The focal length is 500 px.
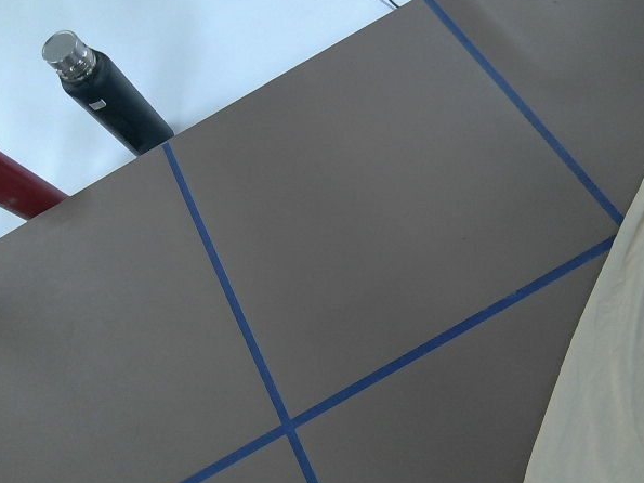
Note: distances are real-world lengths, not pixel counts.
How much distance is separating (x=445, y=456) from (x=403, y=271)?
18.7 centimetres

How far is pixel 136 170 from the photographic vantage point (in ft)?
2.196

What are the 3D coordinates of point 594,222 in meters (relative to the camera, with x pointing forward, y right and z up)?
(0.523, 0.284, 0.020)

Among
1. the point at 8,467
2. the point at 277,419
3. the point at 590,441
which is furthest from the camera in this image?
the point at 8,467

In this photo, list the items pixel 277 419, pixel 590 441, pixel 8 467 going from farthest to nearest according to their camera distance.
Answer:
pixel 8 467 > pixel 277 419 > pixel 590 441

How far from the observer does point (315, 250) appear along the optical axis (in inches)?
22.76

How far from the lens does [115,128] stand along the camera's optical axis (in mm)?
679

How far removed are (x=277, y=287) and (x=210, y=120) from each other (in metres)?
0.256

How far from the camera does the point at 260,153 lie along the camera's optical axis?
25.18 inches

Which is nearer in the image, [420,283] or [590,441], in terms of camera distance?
[590,441]

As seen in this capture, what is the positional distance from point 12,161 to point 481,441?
2.168ft

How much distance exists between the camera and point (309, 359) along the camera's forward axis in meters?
0.536

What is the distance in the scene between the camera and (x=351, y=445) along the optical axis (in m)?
0.498

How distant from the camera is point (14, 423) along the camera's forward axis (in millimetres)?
580

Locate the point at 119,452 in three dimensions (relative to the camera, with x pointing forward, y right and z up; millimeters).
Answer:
(544, -218, -227)

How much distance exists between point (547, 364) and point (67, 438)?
0.516 m

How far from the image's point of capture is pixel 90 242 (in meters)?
0.646

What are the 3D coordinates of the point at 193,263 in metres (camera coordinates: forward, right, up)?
(0.605, -0.155, -0.027)

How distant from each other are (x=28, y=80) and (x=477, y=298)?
882 millimetres

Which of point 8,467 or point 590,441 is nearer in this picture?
point 590,441

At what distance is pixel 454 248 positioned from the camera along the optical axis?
1.788 feet

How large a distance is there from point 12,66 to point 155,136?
0.446 metres

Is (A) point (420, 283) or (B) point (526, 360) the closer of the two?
(B) point (526, 360)
